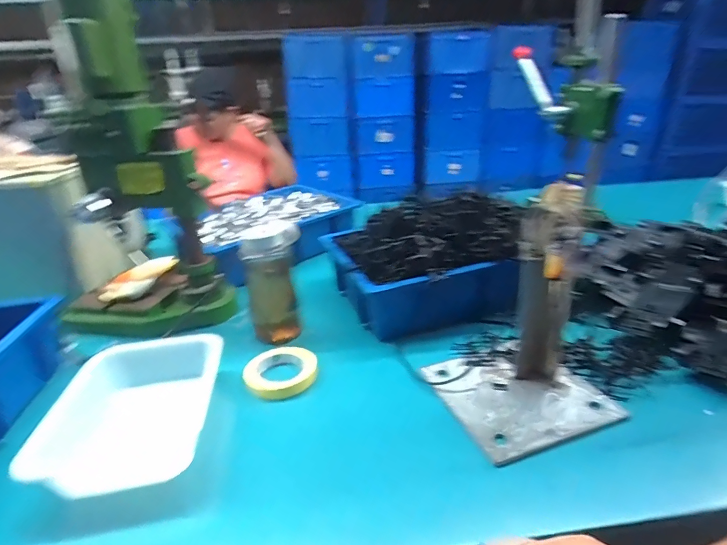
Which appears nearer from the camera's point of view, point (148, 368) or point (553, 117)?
point (148, 368)

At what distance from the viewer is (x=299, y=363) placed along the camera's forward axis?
26.29 inches

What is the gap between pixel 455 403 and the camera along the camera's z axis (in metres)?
0.56

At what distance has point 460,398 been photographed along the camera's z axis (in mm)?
574

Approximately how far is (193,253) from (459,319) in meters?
0.52

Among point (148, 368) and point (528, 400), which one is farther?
point (148, 368)

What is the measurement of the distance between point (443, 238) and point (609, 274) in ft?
1.03

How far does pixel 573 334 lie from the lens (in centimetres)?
67.4

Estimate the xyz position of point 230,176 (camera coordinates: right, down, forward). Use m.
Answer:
(-0.526, -0.381, 1.648)

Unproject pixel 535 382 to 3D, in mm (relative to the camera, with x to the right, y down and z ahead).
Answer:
(242, 155, 586)

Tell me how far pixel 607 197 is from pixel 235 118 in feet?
4.18

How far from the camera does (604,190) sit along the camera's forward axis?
132.6 cm

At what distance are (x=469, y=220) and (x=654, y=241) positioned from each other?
0.48 meters

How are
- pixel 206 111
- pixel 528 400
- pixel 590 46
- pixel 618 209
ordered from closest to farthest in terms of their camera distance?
pixel 528 400 → pixel 590 46 → pixel 618 209 → pixel 206 111

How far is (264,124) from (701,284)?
1.35 m

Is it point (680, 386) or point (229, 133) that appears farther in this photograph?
point (229, 133)

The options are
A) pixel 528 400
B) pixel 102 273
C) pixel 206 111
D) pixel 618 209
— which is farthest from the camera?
pixel 206 111

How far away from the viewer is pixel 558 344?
0.66 m

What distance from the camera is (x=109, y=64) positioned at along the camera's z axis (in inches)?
24.68

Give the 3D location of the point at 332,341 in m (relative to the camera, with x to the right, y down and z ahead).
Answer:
(-0.056, 0.124, 0.748)

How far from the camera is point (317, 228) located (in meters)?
1.09

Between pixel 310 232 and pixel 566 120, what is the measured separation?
2.592 ft

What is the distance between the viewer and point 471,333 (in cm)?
71.6
